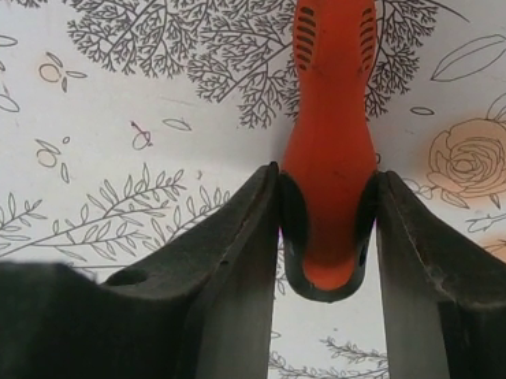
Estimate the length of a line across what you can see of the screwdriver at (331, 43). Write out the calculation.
Real span ≈ 1.9 cm
Opposite edges: (293, 43), (375, 45)
Apparent span = √((375 − 293)² + (45 − 43)²) = 82 px
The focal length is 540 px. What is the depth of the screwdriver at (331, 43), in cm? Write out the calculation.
Distance = focal length × real span ÷ apparent span = 540 × 1.9 ÷ 82 = 12.5 cm
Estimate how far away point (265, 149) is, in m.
0.150
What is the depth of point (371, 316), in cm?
18.0
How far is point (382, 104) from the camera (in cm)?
14.1
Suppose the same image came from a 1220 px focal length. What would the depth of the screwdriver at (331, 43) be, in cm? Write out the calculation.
Distance = focal length × real span ÷ apparent span = 1220 × 1.9 ÷ 82 = 28.3 cm
